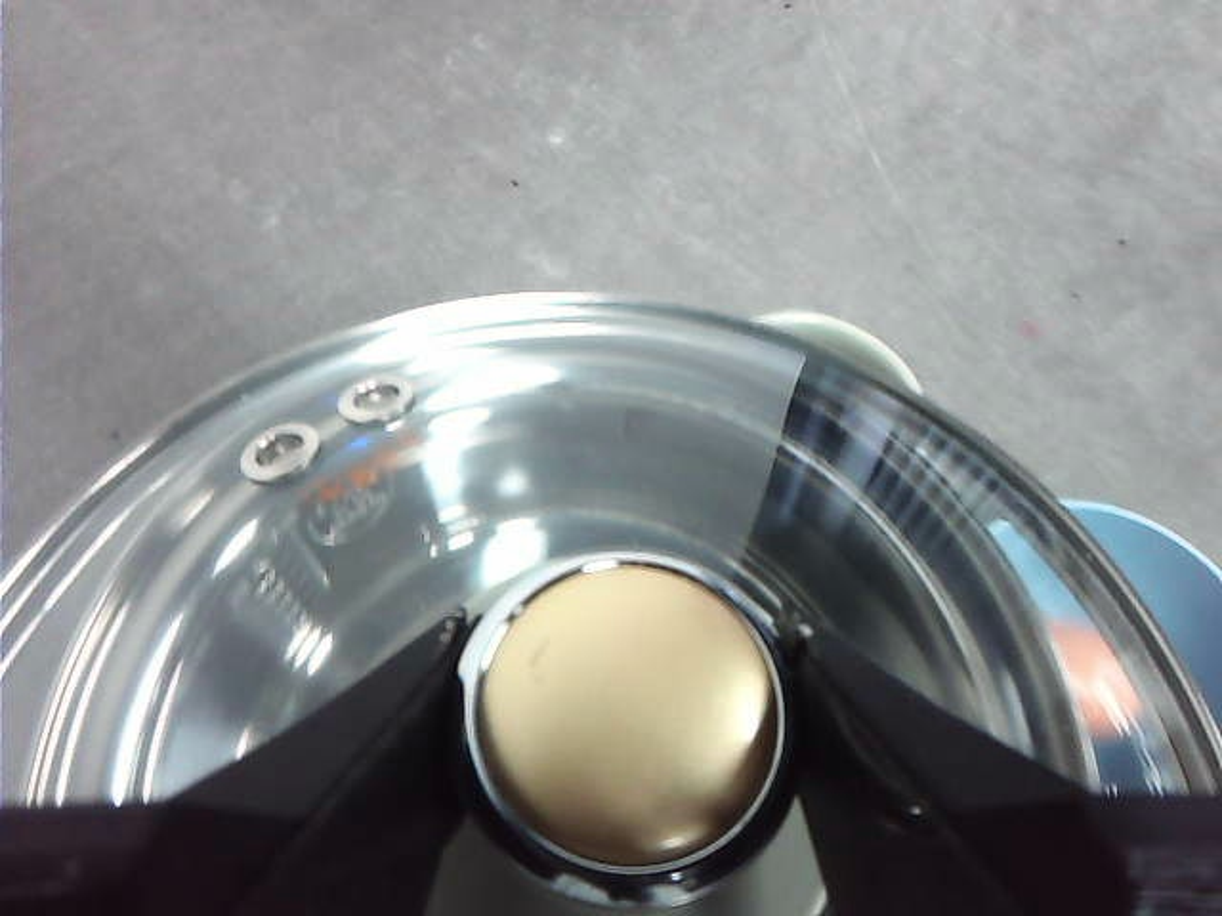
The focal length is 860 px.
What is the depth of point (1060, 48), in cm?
53.3
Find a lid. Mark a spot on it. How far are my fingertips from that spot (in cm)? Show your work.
Where the fingertips would meet: at (624, 634), depth ~ 13.3 cm
Lid: at (443, 458), depth ~ 20.6 cm
Ahead = object depth - fingertip depth = 20.6 - 13.3 = 7.3 cm
Right of the fingertips ~ -4.3 cm
Down from the fingertips ~ -2.7 cm
Total distance = sqrt(ahead**2 + right**2 + down**2) = sqrt(7.3**2 + (-4.3)**2 + (-2.7)**2) = 8.9 cm
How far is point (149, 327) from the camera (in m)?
0.404
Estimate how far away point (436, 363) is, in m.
0.208
